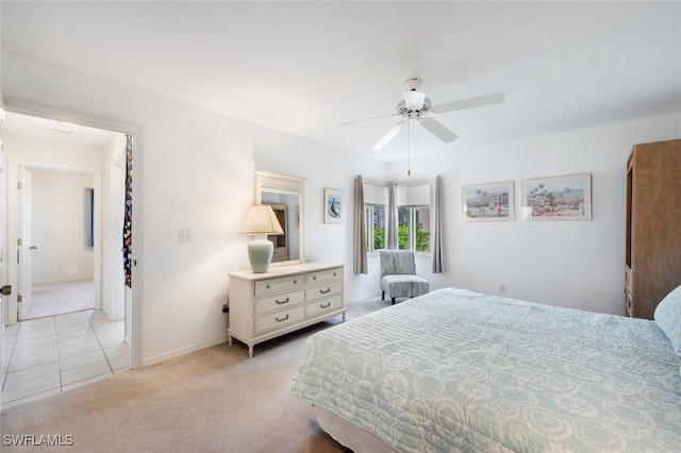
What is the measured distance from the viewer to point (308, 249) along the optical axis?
4.09 meters

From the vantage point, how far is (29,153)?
3707 mm

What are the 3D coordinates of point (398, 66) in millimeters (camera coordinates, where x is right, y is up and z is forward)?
(442, 1220, 2193)

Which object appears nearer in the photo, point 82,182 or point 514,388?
point 514,388

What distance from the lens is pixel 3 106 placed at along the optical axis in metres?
2.02

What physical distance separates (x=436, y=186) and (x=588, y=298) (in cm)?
248

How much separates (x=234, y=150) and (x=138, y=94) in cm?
98

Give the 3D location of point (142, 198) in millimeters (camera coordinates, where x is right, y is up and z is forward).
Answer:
(-1816, 258, 2635)

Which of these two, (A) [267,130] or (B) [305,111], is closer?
(B) [305,111]

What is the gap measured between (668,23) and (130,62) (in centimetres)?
357

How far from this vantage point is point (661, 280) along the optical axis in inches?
99.9

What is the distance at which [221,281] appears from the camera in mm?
3193

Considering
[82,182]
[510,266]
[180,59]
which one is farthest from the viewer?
[82,182]

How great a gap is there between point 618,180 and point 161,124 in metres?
5.10

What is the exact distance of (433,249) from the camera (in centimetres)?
482

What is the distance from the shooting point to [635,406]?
1.00m

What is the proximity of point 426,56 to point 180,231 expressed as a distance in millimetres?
2677

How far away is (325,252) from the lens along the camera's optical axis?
4.37m

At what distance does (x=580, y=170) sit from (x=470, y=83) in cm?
236

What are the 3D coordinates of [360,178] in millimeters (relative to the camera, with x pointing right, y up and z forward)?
(327, 804, 4781)

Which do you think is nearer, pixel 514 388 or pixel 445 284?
pixel 514 388

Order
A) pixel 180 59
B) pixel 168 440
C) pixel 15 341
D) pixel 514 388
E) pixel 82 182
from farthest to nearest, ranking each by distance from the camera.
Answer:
pixel 82 182 → pixel 15 341 → pixel 180 59 → pixel 168 440 → pixel 514 388

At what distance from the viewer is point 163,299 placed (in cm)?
276
